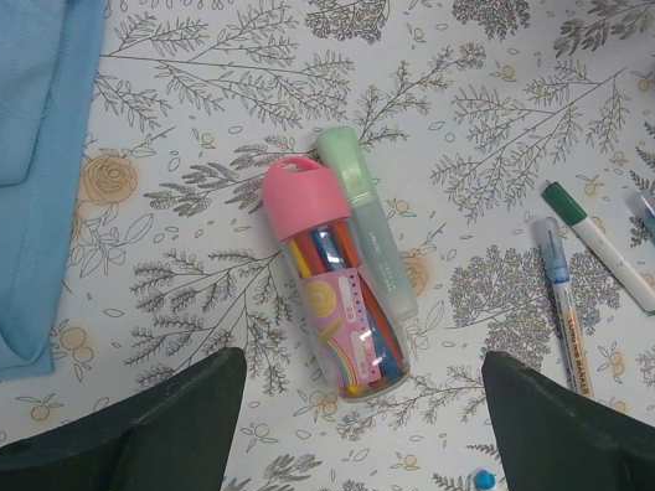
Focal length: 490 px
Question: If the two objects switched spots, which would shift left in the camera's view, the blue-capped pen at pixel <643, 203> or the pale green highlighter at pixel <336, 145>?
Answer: The blue-capped pen.

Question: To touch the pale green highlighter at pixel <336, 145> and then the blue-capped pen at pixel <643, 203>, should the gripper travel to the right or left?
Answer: Right.

